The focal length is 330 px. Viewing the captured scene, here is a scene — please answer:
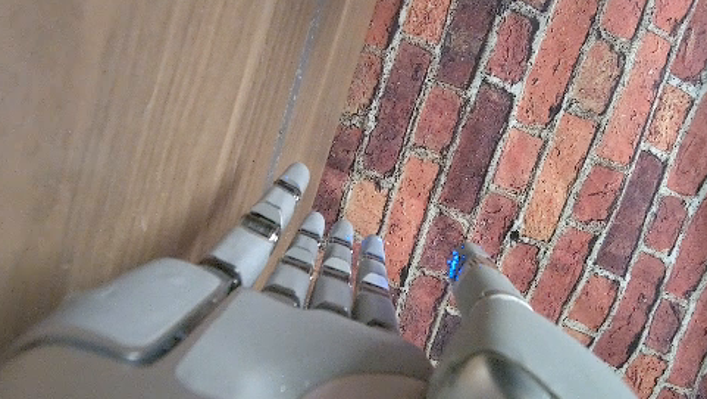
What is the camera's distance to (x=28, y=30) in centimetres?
7.3

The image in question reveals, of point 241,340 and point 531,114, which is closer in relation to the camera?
point 241,340

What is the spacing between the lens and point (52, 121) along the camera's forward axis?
8.2 cm

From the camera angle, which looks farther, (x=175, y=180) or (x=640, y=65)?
(x=640, y=65)

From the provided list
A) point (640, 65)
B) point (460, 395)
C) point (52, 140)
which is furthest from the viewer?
point (640, 65)

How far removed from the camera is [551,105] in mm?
518

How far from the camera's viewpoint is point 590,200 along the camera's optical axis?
52.4 cm

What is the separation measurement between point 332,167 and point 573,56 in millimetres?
399

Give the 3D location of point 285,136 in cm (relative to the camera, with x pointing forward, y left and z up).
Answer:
(26.7, 5.3, 4.5)

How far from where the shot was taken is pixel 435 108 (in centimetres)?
52.6

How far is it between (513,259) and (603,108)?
254mm

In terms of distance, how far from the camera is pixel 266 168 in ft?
0.799

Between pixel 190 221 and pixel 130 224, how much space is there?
4.0 cm

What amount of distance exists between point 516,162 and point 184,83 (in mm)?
515

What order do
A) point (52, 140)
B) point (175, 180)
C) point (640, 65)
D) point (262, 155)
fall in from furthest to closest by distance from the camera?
point (640, 65), point (262, 155), point (175, 180), point (52, 140)

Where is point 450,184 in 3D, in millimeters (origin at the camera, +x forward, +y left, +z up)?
(535, -159, 20)

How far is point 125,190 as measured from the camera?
0.112 metres

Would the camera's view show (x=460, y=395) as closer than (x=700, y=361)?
Yes

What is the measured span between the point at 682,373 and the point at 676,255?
20.4 centimetres

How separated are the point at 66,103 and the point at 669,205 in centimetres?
73.9

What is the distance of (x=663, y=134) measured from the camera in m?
0.518

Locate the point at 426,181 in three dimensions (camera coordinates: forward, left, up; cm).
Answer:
(53.8, -12.1, 2.5)

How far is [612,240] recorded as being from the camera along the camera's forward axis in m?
0.527
